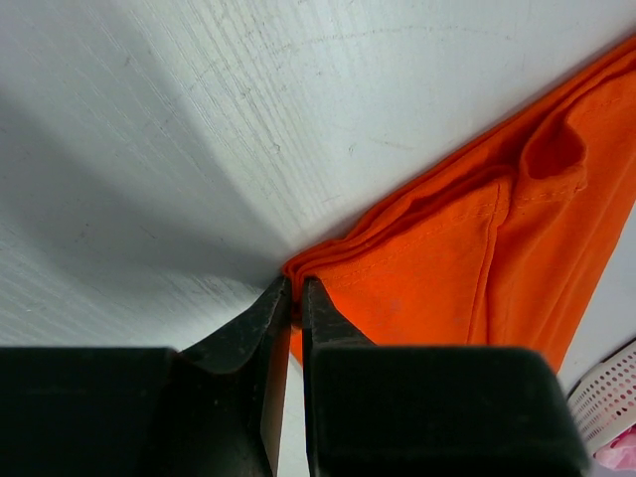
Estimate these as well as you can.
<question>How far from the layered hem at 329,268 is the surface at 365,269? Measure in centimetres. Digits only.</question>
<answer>1.7</answer>
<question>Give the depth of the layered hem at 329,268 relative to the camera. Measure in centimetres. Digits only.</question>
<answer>14.5</answer>
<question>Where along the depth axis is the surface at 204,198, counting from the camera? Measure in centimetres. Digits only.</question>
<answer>11.2</answer>
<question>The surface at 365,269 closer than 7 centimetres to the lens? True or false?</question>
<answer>false</answer>
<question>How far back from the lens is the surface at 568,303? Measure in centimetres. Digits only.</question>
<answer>30.1</answer>
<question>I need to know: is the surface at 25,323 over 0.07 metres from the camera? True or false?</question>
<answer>true</answer>
